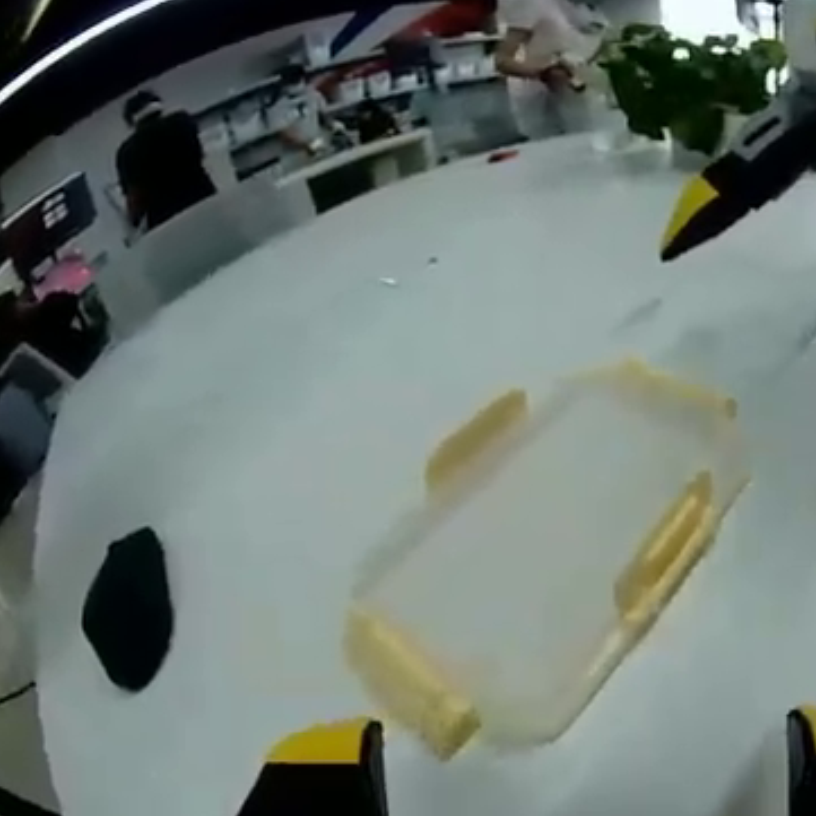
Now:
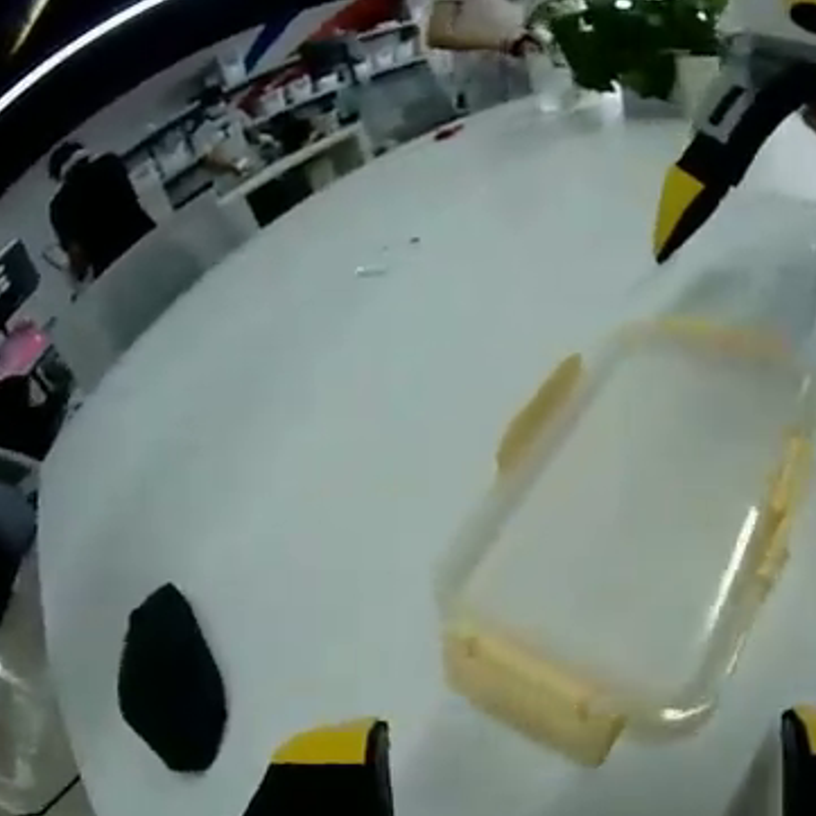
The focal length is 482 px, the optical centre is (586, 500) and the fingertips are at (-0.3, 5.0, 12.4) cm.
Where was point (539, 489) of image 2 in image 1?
[463, 511]
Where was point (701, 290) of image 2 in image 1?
[681, 343]
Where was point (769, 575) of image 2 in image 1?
[642, 619]
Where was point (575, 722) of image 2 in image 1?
[433, 713]
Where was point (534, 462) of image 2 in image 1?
[462, 485]
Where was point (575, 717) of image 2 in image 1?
[433, 709]
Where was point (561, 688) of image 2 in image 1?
[426, 681]
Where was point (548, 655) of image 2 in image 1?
[421, 651]
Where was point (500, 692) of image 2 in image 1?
[382, 676]
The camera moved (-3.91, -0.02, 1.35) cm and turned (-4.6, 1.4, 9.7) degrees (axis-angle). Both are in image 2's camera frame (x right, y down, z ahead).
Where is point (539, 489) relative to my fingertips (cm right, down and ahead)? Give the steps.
Same point in image 1: (463, 511)
Lens distortion: small
With the camera's turn undone = (463, 511) rotated by (4.6, -1.4, -9.7) degrees = (451, 494)
Disparity in x = 451 - 539 = -88 px
Pixels from centre = 451 - 586 = -135 px
Depth = (focal length * move right - pixels from centre * move ahead) / disparity = (482 * (-3.91) - (-135) * 1.35) / (-88) = (-1884.62 - (-182.25)) / (-88) = -1702.37 / (-88) = 19.3 cm
Right of the camera = (x - centre x) * depth / focal length = (539 - 586) * 19.3 / 482 = -1.9 cm
Down from the camera = (y - centre y) * depth / focal length = (489 - 500) * 19.3 / 482 = -0.4 cm
Offset = (right, down, depth) - fingertips = (-1.9, -0.4, 19.3) - (-0.3, 5.0, 12.4) = (-1.6, -5.4, 6.9) cm
Would the fingertips close on that exact spot? no
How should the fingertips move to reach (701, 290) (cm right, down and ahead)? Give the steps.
Same point in image 1: (681, 343)
Lens distortion: too large to triangulate
Depth ~ 26.7 cm
Right of the camera ~ 7.0 cm
Down from the camera ~ -12.8 cm
Offset = (right, down, depth) - fingertips = (7.0, -12.8, 26.7) - (-0.3, 5.0, 12.4) = (7.3, -17.8, 14.3) cm
Would the fingertips close on that exact spot? no
